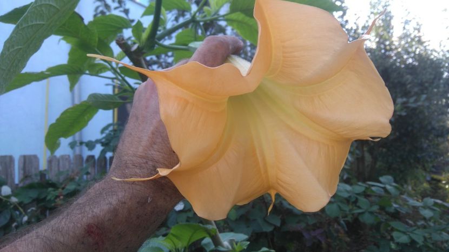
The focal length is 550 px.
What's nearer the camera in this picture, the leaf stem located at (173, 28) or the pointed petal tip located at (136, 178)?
the pointed petal tip
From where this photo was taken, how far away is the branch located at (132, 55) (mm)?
roughly 636 mm
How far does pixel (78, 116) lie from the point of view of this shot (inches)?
roughly 29.8 in
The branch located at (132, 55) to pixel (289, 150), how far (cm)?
roughly 22.9 cm
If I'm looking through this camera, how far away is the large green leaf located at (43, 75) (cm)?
roughly 71.9 cm
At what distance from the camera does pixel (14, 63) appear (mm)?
roughly 488 mm
